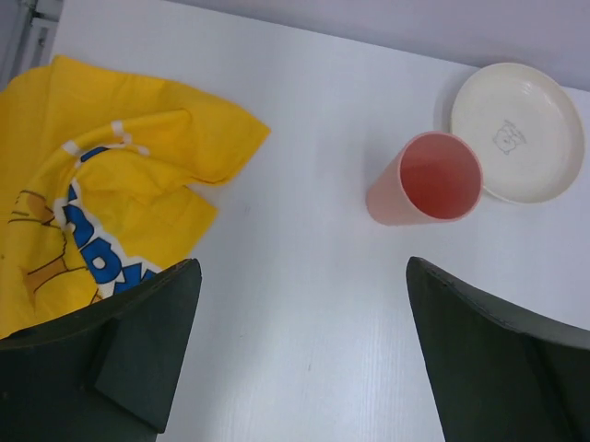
Give an estimate of the distance between the cream plate seen at 521,129 and point 547,193. (in centimeters) Number only.
9.7

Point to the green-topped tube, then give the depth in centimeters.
not in frame

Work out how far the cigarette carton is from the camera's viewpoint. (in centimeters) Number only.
not found

Point to the pink cup.
429,180

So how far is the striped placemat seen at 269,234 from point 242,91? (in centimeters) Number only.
not in view

Where along the depth axis is point 332,304, counting from the camera? (in centimeters) Number only.
42.7

farther from camera: point 532,165 than point 200,239? (yes/no)
yes

